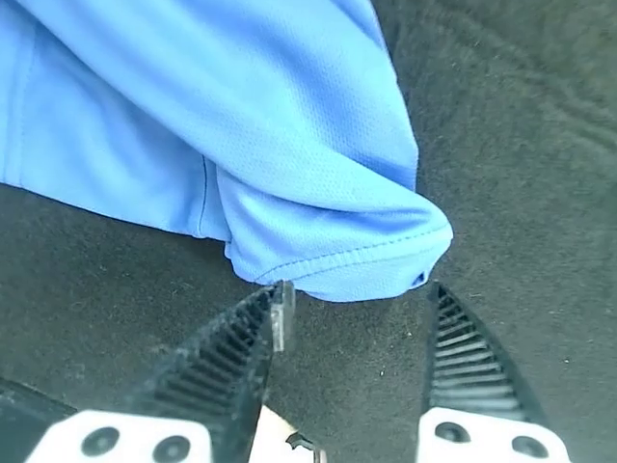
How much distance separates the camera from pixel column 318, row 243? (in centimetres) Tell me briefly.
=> The estimated depth of pixel column 318, row 243 from the camera is 15.4 centimetres.
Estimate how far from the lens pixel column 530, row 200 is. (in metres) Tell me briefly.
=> Pixel column 530, row 200 lies at roughly 0.200 metres from the camera.
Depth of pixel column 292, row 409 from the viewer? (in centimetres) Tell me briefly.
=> The camera is separated from pixel column 292, row 409 by 24.0 centimetres.
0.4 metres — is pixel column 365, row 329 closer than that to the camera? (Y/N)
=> Y
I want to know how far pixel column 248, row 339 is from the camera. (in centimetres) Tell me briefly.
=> The distance between the lens and pixel column 248, row 339 is 10.9 centimetres.
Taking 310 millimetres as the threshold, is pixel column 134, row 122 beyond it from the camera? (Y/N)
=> N
